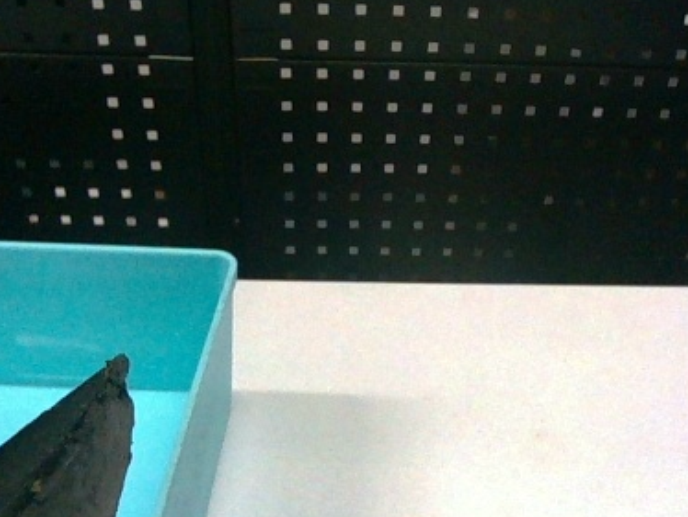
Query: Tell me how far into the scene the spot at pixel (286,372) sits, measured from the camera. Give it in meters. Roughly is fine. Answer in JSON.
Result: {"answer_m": 0.46}
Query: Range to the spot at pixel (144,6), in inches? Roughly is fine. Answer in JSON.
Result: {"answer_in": 28}
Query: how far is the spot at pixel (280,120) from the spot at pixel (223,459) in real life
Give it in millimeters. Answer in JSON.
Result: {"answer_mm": 452}
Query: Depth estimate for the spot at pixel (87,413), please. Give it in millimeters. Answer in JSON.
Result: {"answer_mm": 89}
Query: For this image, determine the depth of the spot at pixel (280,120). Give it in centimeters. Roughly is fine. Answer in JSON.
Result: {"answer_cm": 78}
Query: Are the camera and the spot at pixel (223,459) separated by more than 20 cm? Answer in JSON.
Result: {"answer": true}
